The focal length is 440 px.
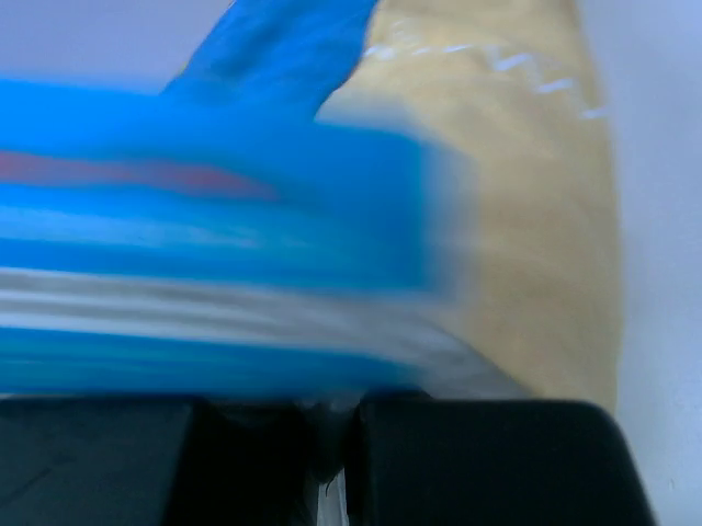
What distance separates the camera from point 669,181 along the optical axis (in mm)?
315

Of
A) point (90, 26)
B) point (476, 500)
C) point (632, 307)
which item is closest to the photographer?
point (476, 500)

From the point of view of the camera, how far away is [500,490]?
3.0 cm

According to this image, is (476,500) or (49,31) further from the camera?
(49,31)

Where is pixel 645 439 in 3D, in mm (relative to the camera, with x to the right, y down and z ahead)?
(186, 110, 272)

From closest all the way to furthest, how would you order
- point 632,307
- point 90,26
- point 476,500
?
1. point 476,500
2. point 632,307
3. point 90,26

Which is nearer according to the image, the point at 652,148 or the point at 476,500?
the point at 476,500

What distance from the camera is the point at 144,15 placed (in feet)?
1.637

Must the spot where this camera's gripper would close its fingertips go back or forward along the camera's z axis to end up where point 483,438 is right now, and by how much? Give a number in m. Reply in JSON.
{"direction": "back", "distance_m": 0.117}

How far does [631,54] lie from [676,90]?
58mm

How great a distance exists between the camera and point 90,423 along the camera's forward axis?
0.109 ft

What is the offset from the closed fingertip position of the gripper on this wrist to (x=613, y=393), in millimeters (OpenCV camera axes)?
(177, 65, 135)

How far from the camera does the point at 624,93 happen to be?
35.9 centimetres

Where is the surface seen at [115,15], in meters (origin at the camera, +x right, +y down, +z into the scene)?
(-0.277, -0.292, 0.499)

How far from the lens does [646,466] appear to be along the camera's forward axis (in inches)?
10.52

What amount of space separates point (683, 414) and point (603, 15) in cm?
35.1

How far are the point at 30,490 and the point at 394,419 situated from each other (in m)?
0.027

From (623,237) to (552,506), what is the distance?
350mm

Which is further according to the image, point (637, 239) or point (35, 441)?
point (637, 239)

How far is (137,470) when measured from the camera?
0.101 feet

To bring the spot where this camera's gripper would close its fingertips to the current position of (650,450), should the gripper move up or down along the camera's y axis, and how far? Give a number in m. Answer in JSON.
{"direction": "down", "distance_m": 0.097}

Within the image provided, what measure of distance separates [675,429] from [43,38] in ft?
2.423

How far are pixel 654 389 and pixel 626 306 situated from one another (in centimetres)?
5.8

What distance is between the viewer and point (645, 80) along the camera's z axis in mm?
352

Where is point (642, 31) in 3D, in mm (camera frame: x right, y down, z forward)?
(249, -202, 369)

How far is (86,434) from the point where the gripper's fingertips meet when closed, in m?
0.118

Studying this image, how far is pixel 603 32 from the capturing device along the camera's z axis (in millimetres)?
391
